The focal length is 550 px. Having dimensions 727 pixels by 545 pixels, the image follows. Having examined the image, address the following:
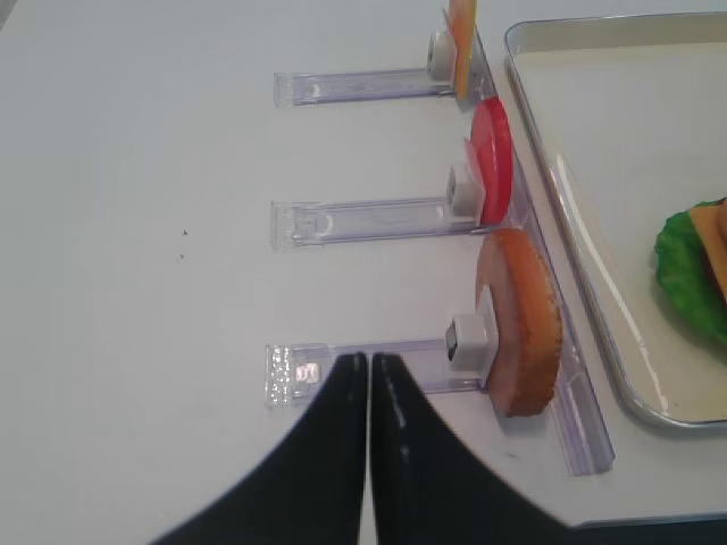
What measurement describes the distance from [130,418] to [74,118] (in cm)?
28.5

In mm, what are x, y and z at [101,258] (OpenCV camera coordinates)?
(-185, 8, 395)

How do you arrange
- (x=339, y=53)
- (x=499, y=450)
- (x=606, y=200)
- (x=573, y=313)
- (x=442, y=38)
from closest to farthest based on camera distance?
(x=499, y=450), (x=573, y=313), (x=606, y=200), (x=442, y=38), (x=339, y=53)

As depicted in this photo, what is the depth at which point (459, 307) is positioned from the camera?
0.35 metres

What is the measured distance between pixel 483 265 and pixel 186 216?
223 millimetres

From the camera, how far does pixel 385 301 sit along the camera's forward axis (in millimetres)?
359

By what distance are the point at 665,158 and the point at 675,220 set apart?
0.275ft

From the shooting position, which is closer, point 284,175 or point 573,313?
point 573,313

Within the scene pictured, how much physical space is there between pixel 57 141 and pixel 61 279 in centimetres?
14.5

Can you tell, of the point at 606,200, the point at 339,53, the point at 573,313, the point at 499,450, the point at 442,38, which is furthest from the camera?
the point at 339,53

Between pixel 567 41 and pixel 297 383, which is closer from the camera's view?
pixel 297 383

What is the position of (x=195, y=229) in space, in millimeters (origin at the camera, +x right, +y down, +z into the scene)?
(-122, -12, 404)

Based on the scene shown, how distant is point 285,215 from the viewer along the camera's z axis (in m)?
0.41

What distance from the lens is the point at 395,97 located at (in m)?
0.48

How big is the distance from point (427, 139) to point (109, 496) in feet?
1.06

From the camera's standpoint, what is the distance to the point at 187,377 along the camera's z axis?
0.34 m

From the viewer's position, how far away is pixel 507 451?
0.30 metres

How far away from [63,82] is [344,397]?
1.729 ft

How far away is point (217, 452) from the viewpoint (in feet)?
1.02

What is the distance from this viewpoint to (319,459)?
0.249 feet

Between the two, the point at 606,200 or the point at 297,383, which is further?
the point at 606,200

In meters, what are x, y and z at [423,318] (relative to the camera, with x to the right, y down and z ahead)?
(0.037, 0.045, 0.349)

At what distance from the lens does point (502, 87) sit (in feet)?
1.53
